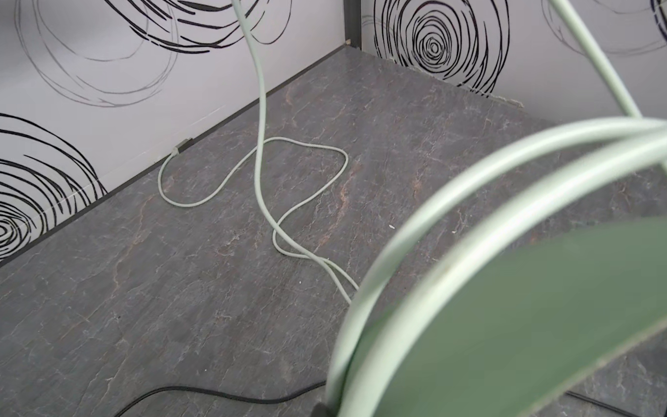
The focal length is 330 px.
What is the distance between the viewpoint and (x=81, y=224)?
506mm

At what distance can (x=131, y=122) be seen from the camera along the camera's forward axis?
0.565 metres

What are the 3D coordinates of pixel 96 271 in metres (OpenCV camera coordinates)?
(-0.322, 0.081, 0.448)

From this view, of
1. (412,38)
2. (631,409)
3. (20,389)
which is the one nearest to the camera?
(631,409)

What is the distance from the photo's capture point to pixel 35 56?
0.451 metres

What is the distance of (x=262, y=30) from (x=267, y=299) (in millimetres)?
506

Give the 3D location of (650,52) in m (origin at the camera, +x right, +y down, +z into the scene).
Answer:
(0.452, -0.206, 0.471)

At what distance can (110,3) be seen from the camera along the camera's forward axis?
0.484m

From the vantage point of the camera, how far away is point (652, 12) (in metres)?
0.451

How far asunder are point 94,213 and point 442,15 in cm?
70.2

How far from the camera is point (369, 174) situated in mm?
517

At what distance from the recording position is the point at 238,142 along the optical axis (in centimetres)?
59.6

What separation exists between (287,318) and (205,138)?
0.379m

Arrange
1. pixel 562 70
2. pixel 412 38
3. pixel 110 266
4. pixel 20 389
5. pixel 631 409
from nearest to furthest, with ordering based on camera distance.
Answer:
1. pixel 631 409
2. pixel 20 389
3. pixel 110 266
4. pixel 562 70
5. pixel 412 38

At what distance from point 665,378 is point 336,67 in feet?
2.260

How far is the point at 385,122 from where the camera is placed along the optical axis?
59.6 centimetres

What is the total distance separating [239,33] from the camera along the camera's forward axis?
63.3 cm

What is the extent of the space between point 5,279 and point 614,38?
927 millimetres

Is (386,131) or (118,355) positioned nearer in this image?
(118,355)

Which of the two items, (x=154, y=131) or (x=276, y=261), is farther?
(x=154, y=131)

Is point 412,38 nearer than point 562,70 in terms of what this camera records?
No

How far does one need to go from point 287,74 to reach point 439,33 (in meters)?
0.329

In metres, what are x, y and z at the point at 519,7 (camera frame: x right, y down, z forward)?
(0.311, -0.311, 0.560)
